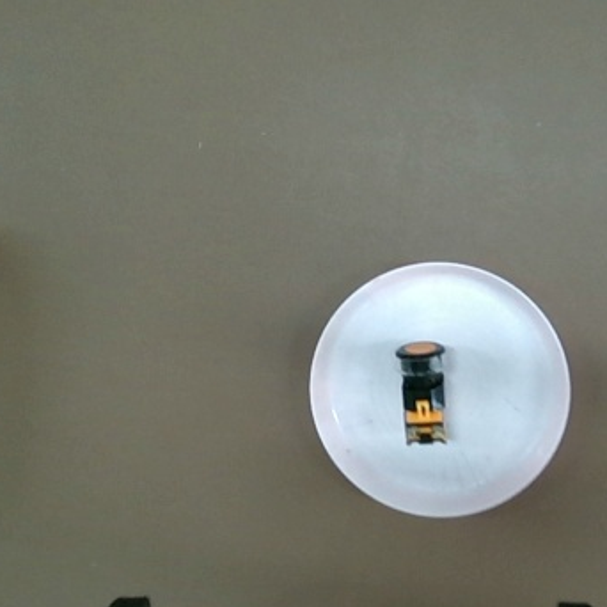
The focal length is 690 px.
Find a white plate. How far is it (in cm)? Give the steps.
Pixel: (504, 366)
Endpoints: (311, 390), (568, 390)
Apparent span = 568 − 311 = 257 px
True span ≈ 18.3 cm
Distance from the camera = focal length × true span / apparent span = 690 × 18.3 / 257 = 49.1 cm
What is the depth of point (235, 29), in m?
0.476
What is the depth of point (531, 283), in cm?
48.3
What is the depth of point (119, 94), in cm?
49.3
